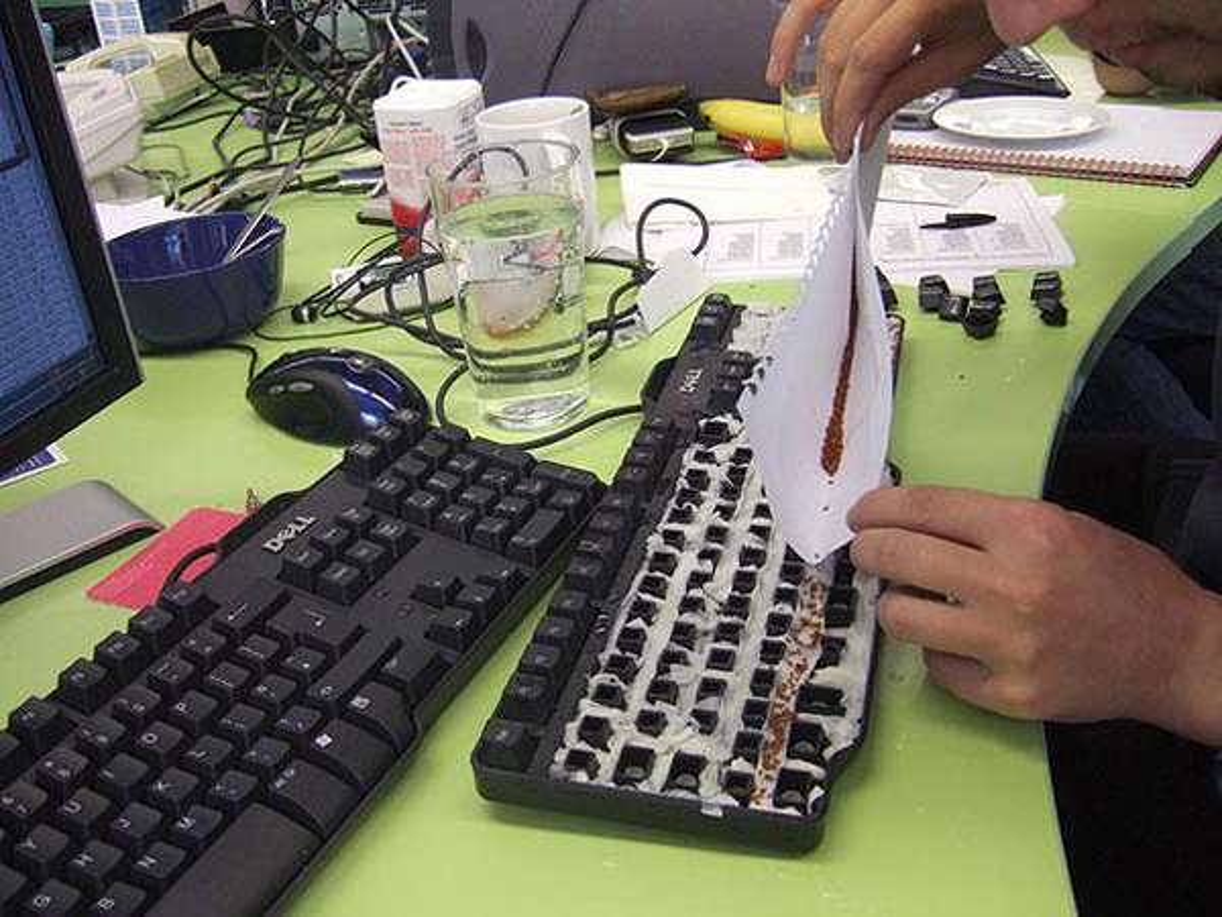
Camera distance of the blue plastic bowl at (x=198, y=280) in feet? Reply in plain English.
Answer: In camera coordinates, the blue plastic bowl at (x=198, y=280) has a depth of 4.6 feet.
How far is the black dell keyboard at (x=689, y=634) from me, looking through this camera in feet? Reply in plain English.
Answer: The camera sees the black dell keyboard at (x=689, y=634) at a depth of 3.4 feet.
Given 10 feet, is the white plate at (x=1021, y=119) nearer the camera than that? Reply YES or NO.
Answer: YES.
Say the depth of point (x=770, y=665). Measure in feet. Reply in plain English.
Answer: Point (x=770, y=665) lies at roughly 3.4 feet from the camera.
Is point (x=367, y=587) at a shallower depth than point (x=1133, y=349)? Reply YES or NO.
Answer: YES.
What's the camera's distance to point (x=70, y=349) in feet? Reply in plain English.
Answer: The photo places point (x=70, y=349) at a depth of 4.0 feet.
